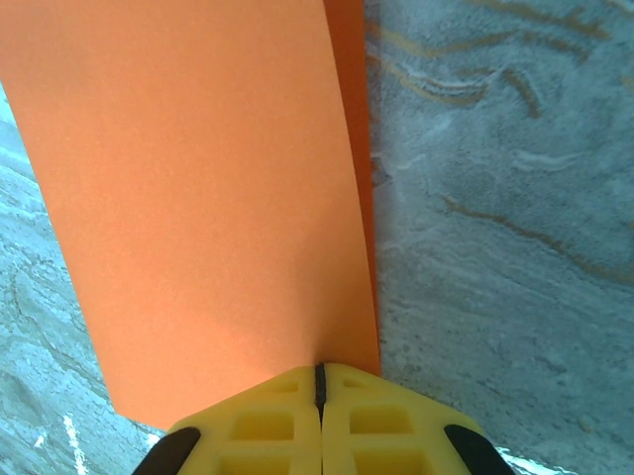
Camera distance of the point at (49, 346) (inches)? Leave out the unit.
Answer: 5.5
camera to the point at (554, 362) distance pls
Answer in inches. Leave out the unit.
Answer: 2.8
How far is the point at (126, 30) from me, looking through this camera (inches)? Leave out the unit.
Answer: 3.1
Please determine how far apart the point at (554, 362) and the point at (126, 30) are. Answer in inches. Leave out the unit.
Answer: 4.2
how far away is the point at (104, 171) from the camera in this shot
Answer in inches. Leave out the unit.
Answer: 3.7
How far into the scene is the point at (365, 260), counting from the camera (inches)? Leave out the unit.
Answer: 3.0
what is distance of the point at (199, 340) to the camera
Answer in inches. Leave out the unit.
Answer: 4.1
